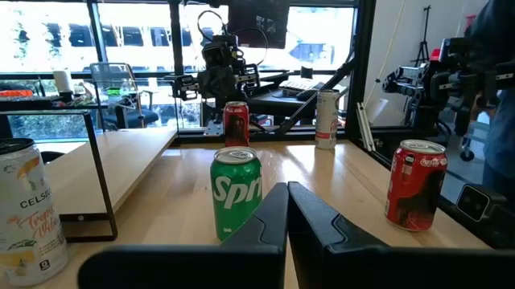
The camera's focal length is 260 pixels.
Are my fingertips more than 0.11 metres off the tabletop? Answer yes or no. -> yes
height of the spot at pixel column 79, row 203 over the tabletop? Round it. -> 0.04 metres
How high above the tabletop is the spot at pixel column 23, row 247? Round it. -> 0.06 metres
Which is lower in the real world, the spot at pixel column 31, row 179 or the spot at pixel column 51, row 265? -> the spot at pixel column 51, row 265
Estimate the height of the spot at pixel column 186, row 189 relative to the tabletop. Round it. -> 0.00 metres
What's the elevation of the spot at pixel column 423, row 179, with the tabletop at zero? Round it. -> 0.08 metres
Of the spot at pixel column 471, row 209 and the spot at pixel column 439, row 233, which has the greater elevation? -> the spot at pixel column 471, row 209
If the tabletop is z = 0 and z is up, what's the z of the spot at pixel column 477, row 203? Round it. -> 0.04 metres
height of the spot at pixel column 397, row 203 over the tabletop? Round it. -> 0.04 metres
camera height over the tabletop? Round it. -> 0.24 metres
